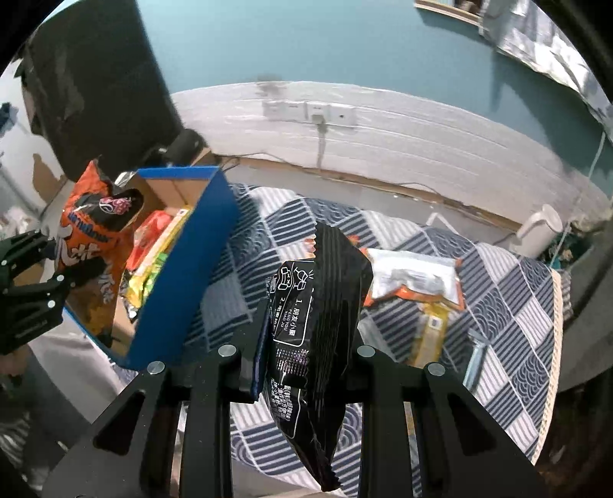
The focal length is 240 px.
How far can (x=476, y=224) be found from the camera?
74.8cm

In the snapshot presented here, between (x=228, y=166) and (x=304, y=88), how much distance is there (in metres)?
0.58

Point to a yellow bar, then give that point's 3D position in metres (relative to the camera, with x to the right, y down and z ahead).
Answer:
[431, 333], at (0.171, 0.109, 0.251)

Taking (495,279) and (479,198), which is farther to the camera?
(479,198)

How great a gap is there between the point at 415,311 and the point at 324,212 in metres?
0.21

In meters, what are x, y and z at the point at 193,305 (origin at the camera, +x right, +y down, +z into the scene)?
(-0.150, 0.084, 0.314)

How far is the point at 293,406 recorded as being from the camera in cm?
7.6

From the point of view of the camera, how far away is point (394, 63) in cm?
47.5

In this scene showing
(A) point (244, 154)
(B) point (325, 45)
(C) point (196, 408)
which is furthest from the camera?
(A) point (244, 154)

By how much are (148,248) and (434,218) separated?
91.0cm

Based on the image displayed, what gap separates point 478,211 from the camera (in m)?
0.75

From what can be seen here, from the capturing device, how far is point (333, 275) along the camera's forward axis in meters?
0.08

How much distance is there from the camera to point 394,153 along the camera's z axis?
29.26 inches

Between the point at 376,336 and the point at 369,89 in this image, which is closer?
the point at 376,336

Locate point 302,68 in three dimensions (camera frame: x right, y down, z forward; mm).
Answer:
(18, -572, 595)

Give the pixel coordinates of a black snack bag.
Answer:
(314, 326)

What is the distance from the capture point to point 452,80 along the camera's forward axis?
0.43 metres

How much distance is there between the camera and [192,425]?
0.04 metres

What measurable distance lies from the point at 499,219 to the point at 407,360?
2.850 ft
